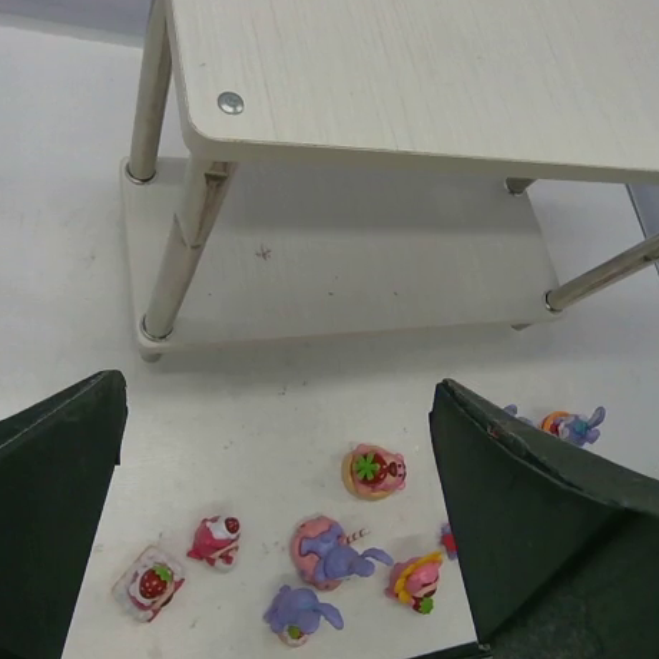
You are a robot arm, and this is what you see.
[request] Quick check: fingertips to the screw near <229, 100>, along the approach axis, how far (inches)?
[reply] 6.0 inches
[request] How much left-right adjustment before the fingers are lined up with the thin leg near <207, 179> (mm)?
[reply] Left by 42 millimetres
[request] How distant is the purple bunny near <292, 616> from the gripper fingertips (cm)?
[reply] 38.2 centimetres
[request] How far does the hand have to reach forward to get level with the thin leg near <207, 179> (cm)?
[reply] 15.3 centimetres
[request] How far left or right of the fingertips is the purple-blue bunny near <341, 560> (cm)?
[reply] Right by 4.5 centimetres
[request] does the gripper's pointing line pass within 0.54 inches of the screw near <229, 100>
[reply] Nope
